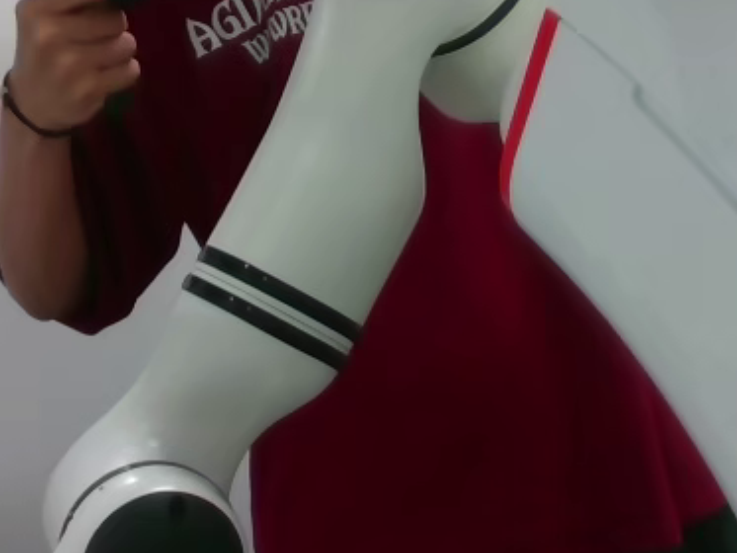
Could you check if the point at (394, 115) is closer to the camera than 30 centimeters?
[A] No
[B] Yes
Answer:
A
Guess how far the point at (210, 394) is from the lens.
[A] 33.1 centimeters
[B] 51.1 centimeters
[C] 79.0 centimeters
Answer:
B
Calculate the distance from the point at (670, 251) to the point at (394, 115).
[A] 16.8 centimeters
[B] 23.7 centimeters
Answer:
A
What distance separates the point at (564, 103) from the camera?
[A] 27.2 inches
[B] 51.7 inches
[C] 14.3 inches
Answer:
C
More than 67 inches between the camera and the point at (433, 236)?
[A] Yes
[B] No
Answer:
B
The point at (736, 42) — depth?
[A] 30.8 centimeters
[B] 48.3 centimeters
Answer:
A
